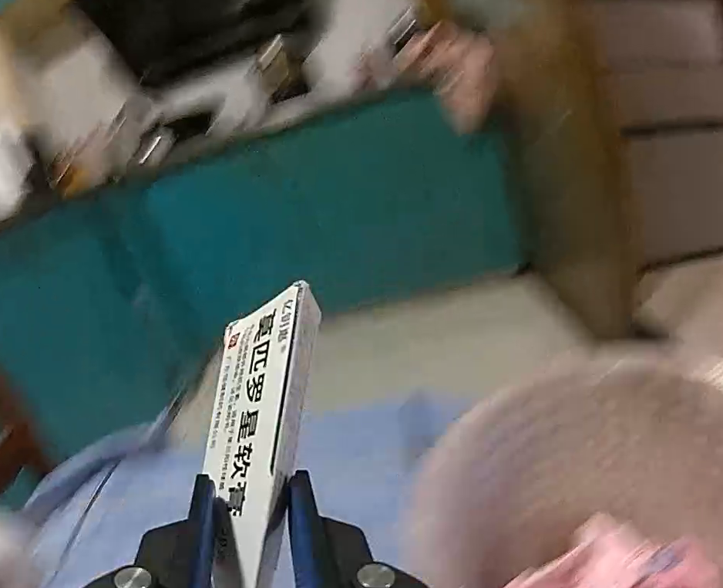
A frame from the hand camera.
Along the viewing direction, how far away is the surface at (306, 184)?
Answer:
Roughly 1.576m.
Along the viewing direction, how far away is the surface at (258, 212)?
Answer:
Roughly 1.609m.
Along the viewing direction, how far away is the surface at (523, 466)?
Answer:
Roughly 0.333m.
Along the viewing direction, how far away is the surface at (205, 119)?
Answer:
Roughly 1.691m.
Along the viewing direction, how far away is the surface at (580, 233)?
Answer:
Roughly 1.138m.
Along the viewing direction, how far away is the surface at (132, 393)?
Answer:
Roughly 1.181m.
